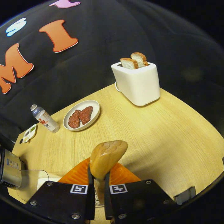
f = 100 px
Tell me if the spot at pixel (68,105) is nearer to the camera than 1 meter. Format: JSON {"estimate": true}
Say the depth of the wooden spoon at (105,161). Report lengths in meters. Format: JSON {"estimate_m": 0.088}
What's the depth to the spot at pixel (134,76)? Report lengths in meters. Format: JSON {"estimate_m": 0.285}
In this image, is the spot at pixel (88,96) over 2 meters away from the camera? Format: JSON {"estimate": false}
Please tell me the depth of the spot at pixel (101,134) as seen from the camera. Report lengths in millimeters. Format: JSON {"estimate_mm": 348}
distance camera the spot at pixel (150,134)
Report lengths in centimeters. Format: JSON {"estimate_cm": 27.8}
